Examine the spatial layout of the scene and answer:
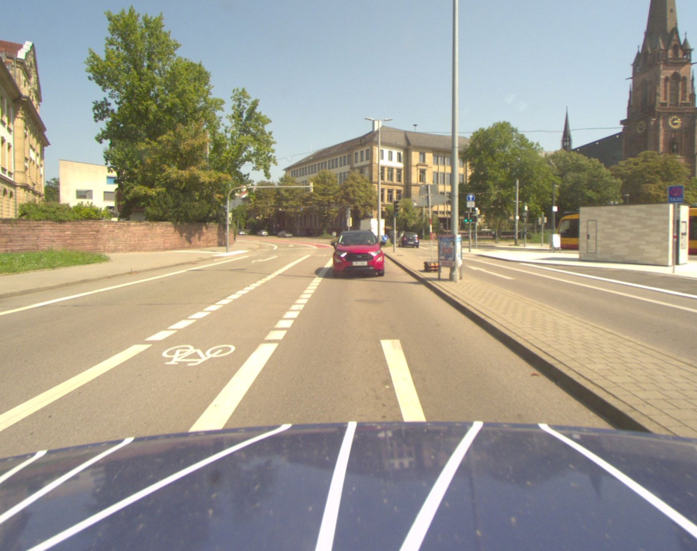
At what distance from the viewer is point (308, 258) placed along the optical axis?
22722 mm

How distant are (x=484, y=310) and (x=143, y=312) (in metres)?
7.16

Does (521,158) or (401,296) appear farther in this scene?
(521,158)

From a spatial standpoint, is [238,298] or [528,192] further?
[528,192]

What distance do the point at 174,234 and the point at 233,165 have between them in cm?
993

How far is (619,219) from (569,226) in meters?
14.1

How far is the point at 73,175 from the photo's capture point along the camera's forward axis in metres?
72.6

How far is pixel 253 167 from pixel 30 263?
21.6 meters

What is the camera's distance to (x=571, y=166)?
6240 centimetres

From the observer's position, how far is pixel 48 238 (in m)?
22.7

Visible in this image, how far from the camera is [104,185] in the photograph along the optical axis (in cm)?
7559

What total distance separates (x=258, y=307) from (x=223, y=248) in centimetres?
2764

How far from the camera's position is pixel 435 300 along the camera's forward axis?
8.64 meters

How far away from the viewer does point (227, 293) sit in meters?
10.7

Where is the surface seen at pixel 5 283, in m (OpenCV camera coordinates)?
(-10.80, 0.22, 11.97)

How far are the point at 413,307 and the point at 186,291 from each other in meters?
6.93

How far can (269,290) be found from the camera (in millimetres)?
11025

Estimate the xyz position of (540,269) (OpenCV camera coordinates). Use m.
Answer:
(8.22, -0.29, 15.80)

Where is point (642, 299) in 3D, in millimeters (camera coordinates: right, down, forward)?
(7181, 559, 9071)

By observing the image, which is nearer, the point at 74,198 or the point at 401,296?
the point at 401,296

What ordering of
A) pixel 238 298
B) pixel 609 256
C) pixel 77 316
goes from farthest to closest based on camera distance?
pixel 609 256 → pixel 238 298 → pixel 77 316

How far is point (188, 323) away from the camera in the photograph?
285 inches

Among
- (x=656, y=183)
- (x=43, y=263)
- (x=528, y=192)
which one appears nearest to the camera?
(x=43, y=263)
